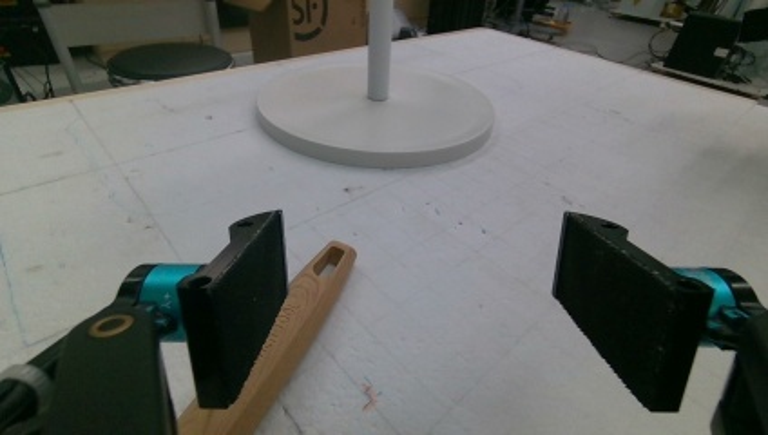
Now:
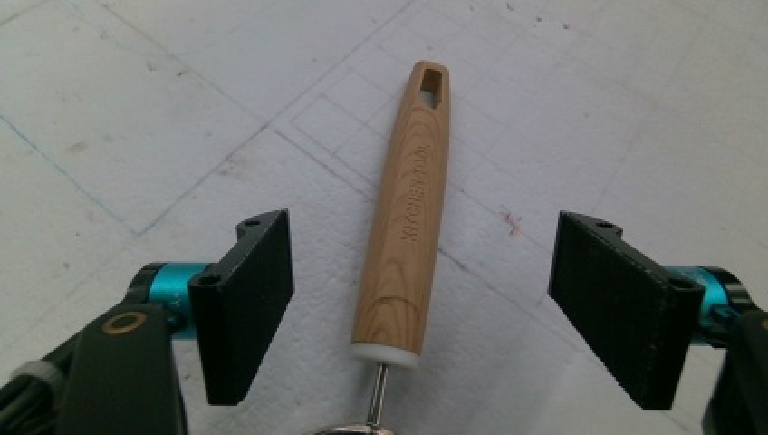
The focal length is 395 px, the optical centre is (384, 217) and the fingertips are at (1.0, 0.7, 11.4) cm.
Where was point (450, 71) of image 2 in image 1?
[358, 252]
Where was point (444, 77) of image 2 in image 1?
[347, 254]
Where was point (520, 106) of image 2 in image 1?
[418, 289]
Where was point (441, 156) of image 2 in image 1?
[307, 317]
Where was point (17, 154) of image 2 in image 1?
out of view
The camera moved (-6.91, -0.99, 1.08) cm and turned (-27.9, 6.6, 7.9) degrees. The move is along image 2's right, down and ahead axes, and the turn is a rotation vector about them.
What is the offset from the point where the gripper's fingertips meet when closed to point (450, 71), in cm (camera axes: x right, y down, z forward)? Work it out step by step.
Match in image 1: (358, 252)
Lens distortion: small
Corrected for the turn = (358, 252) rotated by (27.9, -6.6, -7.9) degrees = (298, 57)
Parallax in x = 298 - 450 = -152 px
Pixels from centre = 298 - 384 = -86 px
Depth = (focal length * move right - pixels from centre * move ahead) / parallax = (395 * (-6.91) - (-86) * 1.08) / (-152) = (-2729.45 - (-92.88)) / (-152) = -2636.57 / (-152) = 17.3 cm
Right of the camera = (x - centre x) * depth / focal length = (450 - 384) * 17.3 / 395 = 2.9 cm
Down from the camera = (y - centre y) * depth / focal length = (71 - 217) * 17.3 / 395 = -6.4 cm
From the fingertips = (right, down, depth) - fingertips = (2.9, -6.4, 17.3) - (1.0, 0.7, 11.4) = (1.9, -7.1, 5.9) cm
Is that point where the fingertips would close? no
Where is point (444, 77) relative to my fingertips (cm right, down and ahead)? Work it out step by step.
Match in image 1: (347, 254)
Lens distortion: small
Corrected for the turn = (347, 254) rotated by (27.9, -6.6, -7.9) degrees = (287, 61)
Parallax in x = 287 - 444 = -157 px
Pixels from centre = 287 - 384 = -97 px
Depth = (focal length * move right - pixels from centre * move ahead) / parallax = (395 * (-6.91) - (-97) * 1.08) / (-157) = (-2729.45 - (-104.76)) / (-157) = -2624.69 / (-157) = 16.7 cm
Right of the camera = (x - centre x) * depth / focal length = (444 - 384) * 16.7 / 395 = 2.5 cm
Down from the camera = (y - centre y) * depth / focal length = (77 - 217) * 16.7 / 395 = -5.9 cm
From the fingertips = (right, down, depth) - fingertips = (2.5, -5.9, 16.7) - (1.0, 0.7, 11.4) = (1.5, -6.6, 5.3) cm
Is that point where the fingertips would close? no
